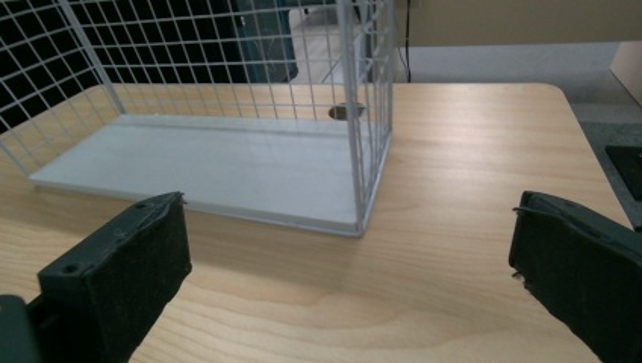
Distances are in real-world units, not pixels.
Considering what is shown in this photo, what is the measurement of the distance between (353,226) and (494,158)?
6.50 inches

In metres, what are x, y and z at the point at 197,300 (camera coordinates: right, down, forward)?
(-0.090, 0.088, 0.241)

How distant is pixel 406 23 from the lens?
56.70 inches

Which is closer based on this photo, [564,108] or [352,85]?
[352,85]

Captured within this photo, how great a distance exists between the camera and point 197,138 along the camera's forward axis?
15.57 inches

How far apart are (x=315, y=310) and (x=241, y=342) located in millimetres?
52

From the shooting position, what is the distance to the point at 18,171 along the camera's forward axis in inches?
17.15

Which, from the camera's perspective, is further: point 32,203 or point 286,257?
point 32,203

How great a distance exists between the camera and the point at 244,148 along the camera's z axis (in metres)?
0.360

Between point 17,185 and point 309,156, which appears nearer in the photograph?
point 309,156

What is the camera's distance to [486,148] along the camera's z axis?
12.97 inches

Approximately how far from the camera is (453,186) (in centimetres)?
29.5

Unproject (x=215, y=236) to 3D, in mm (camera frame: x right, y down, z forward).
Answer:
(-92, 49, 288)

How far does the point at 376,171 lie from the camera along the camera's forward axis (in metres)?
0.299

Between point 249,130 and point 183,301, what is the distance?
21.1 cm

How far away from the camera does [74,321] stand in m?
0.057

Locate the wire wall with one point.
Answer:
(364,114)

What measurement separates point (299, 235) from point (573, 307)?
0.717ft
